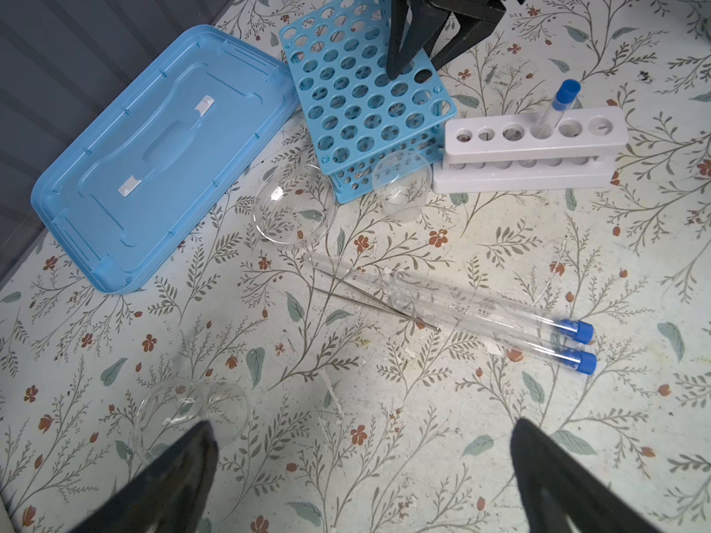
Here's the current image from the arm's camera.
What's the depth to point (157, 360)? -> 312 millimeters
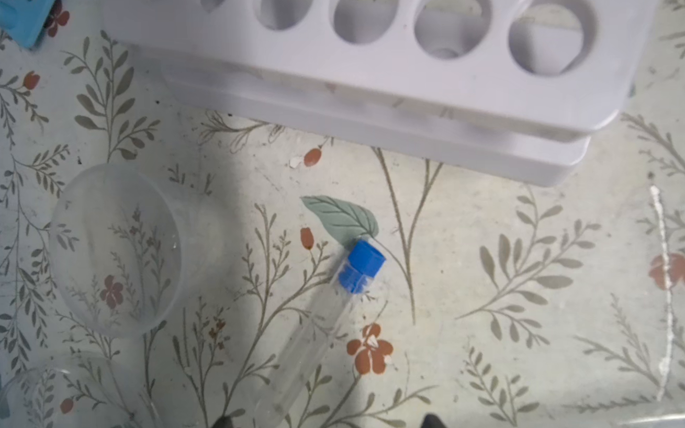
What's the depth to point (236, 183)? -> 151 millimeters
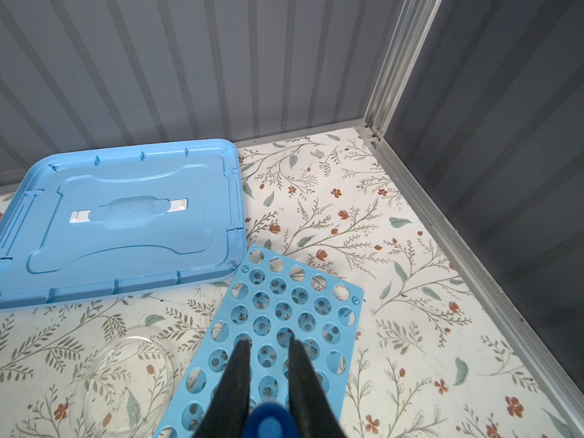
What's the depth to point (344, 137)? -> 475 millimeters
